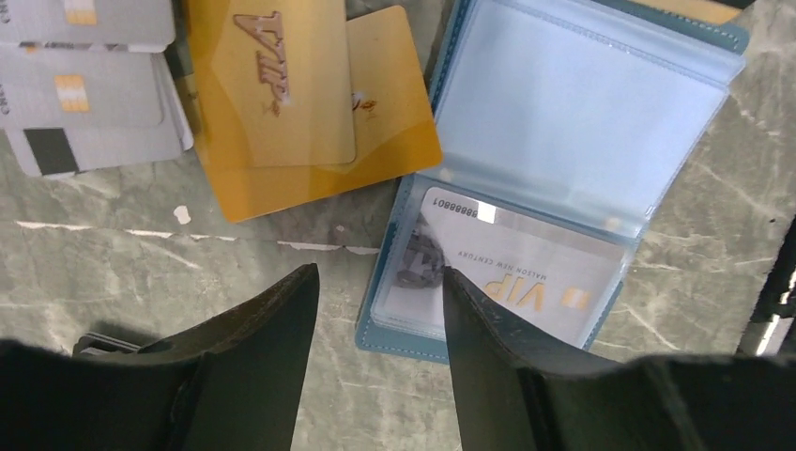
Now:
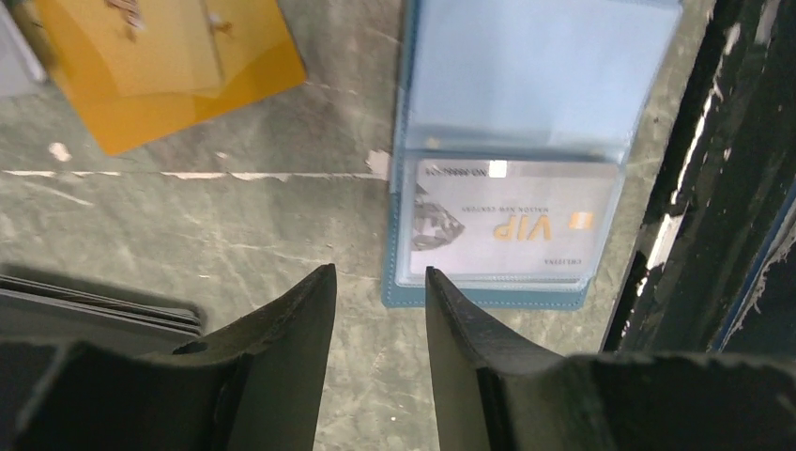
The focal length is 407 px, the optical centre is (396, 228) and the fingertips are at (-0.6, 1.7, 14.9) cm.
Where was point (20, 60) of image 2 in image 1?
[176, 129]
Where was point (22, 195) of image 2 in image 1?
[136, 255]
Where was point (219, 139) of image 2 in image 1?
[340, 213]
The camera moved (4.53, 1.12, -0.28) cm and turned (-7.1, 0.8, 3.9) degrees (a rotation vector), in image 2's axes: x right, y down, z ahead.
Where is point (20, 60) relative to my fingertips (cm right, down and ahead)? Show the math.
Match in image 1: (176, 129)
Lens distortion: small
Corrected for the turn = (176, 129) rotated by (7.1, -0.8, -3.9) degrees = (152, 89)
Disparity in x = 152 - 20 = 132 px
Pixels from centre = 152 - 396 = -244 px
Depth = (focal length * move right - pixels from centre * move ahead) / disparity = (407 * 4.53 - (-244) * (-0.28)) / 132 = (1843.71 - 68.32) / 132 = 1775.39 / 132 = 13.4 cm
Right of the camera ≈ -12.6 cm
Down from the camera ≈ -5.6 cm
From the fingertips = (right, down, depth) - fingertips = (-12.6, -5.6, 13.4) - (-0.6, 1.7, 14.9) = (-12.0, -7.3, -1.5) cm
If I closed now, would that point be between the fingertips? no
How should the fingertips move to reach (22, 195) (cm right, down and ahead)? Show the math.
Match in image 1: (136, 255)
Lens distortion: small
Corrected for the turn = (136, 255) rotated by (7.1, -0.8, -3.9) degrees = (130, 222)
Disparity in x = 130 - 22 = 108 px
Pixels from centre = 130 - 396 = -266 px
Depth = (focal length * move right - pixels from centre * move ahead) / disparity = (407 * 4.53 - (-266) * (-0.28)) / 108 = (1843.71 - 74.48) / 108 = 1769.23 / 108 = 16.4 cm
Right of the camera ≈ -15.3 cm
Down from the camera ≈ -1.3 cm
From the fingertips = (right, down, depth) - fingertips = (-15.3, -1.3, 16.4) - (-0.6, 1.7, 14.9) = (-14.7, -3.0, 1.5) cm
If I closed now, would that point be between the fingertips? no
